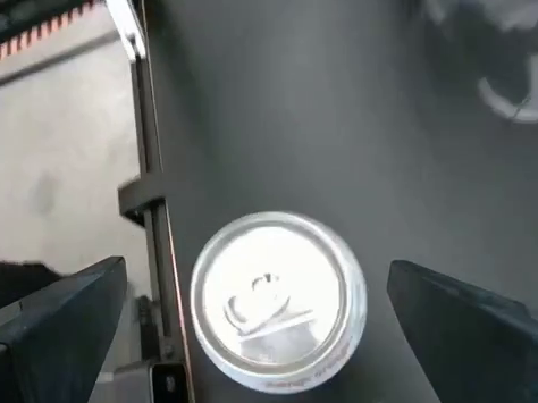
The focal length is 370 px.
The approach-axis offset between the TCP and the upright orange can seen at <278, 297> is 1.2 centimeters.
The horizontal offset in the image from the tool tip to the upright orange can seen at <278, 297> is 0.8 centimeters right.
